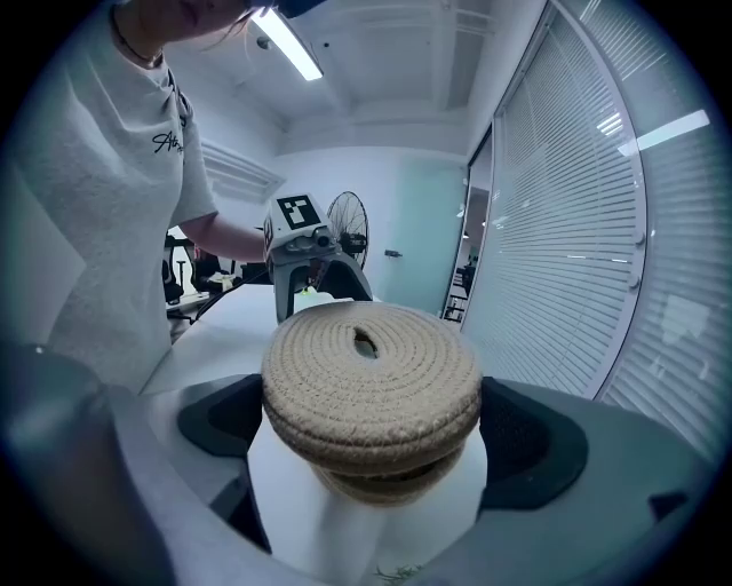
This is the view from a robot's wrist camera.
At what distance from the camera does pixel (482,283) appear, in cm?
108.6 cm

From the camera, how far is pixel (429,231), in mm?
2005 mm

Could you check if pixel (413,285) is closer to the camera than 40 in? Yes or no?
no

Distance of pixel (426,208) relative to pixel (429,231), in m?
0.289 m

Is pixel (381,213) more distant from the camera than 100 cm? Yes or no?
yes

